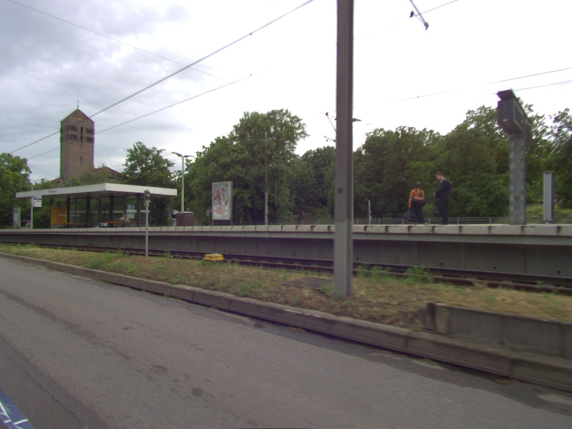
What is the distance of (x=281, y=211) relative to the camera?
149ft

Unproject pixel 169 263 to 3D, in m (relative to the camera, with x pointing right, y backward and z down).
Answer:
(-2.95, -8.97, 1.22)

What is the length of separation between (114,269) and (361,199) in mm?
53913

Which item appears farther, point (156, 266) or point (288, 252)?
point (288, 252)

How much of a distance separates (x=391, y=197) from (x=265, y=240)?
43.1 metres

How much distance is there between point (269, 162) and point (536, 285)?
114 feet

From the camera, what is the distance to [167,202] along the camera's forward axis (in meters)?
61.1

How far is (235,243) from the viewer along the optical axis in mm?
14086

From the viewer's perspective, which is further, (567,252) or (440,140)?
(440,140)

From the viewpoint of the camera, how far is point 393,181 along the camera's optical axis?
51.5 metres

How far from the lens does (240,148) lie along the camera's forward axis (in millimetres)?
40150

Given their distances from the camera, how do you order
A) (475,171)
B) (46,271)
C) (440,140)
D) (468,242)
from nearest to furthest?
(468,242) → (46,271) → (475,171) → (440,140)

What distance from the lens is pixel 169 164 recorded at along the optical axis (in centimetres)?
6467

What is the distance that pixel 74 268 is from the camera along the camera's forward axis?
33.5 feet

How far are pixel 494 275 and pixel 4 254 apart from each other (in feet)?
60.5

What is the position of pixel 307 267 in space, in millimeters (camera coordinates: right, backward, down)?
(500, -8505, 1219)

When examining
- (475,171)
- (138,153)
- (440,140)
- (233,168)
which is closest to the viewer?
(233,168)

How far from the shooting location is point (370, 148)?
5965 cm

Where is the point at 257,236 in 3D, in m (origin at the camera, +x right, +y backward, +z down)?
(-1.02, -12.52, 0.74)

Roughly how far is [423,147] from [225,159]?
30.1 m

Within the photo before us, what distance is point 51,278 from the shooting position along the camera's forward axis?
367 inches

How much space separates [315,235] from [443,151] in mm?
73089
